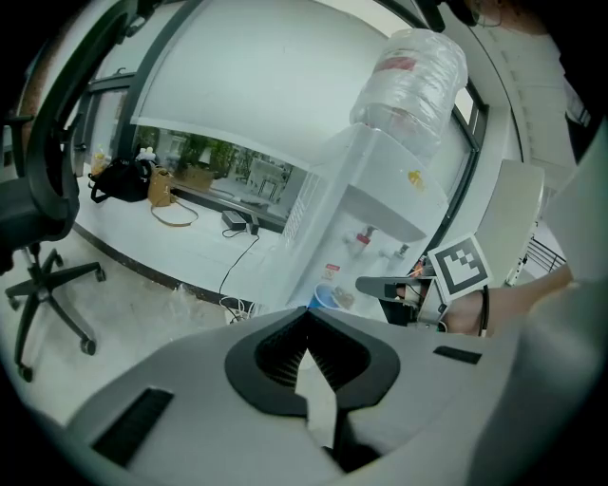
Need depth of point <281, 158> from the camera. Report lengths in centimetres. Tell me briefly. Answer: From the lens, point <281, 158> is about 73.7 centimetres away.
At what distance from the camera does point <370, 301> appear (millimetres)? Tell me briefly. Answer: The depth of point <370, 301> is 358 millimetres.
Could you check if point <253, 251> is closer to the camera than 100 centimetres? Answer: Yes.
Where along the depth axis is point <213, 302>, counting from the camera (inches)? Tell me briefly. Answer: The estimated depth of point <213, 302> from the camera is 25.4 inches.
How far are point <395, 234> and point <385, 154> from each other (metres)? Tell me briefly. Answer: The vector from point <395, 234> to point <385, 154> has a length of 0.186 metres.
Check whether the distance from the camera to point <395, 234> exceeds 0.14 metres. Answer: Yes.
